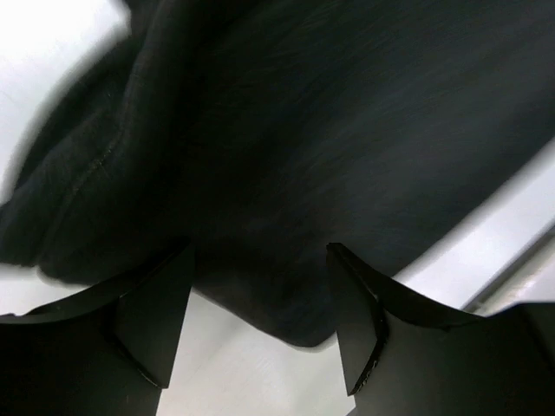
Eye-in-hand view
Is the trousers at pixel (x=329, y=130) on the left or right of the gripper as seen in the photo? Right
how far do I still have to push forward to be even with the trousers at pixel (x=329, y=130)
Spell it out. Two inches
